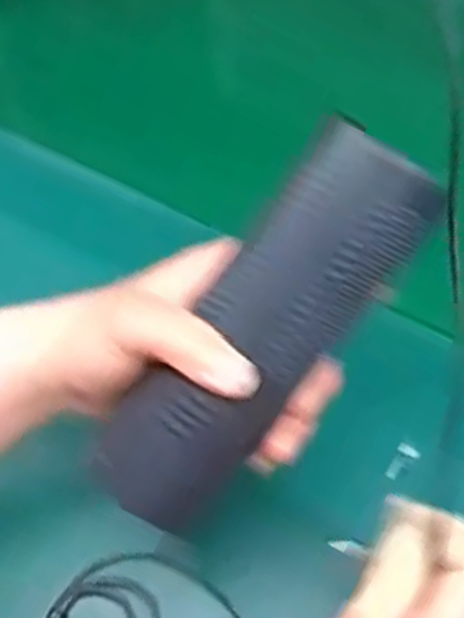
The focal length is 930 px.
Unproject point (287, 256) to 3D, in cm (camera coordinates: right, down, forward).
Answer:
(1.9, -1.8, 31.8)

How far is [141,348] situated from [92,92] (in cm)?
45.6

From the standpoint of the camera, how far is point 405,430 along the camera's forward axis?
0.48 m

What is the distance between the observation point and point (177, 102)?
774 millimetres

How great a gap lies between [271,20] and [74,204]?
29.9cm

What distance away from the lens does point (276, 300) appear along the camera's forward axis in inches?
12.68

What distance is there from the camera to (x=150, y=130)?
770mm

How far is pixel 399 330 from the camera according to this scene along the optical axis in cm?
48.9

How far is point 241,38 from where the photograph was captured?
78.1 centimetres

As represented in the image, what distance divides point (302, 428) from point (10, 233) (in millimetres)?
283

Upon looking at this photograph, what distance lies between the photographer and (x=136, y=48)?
753 mm

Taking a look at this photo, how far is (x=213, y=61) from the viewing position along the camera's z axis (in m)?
0.78

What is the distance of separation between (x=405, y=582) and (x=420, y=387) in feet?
0.56

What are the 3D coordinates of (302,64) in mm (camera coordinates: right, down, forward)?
(60, -207, 795)

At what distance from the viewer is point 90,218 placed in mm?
584

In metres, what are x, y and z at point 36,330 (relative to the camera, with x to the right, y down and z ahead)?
(-0.077, 0.009, 0.371)

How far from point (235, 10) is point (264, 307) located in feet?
1.69
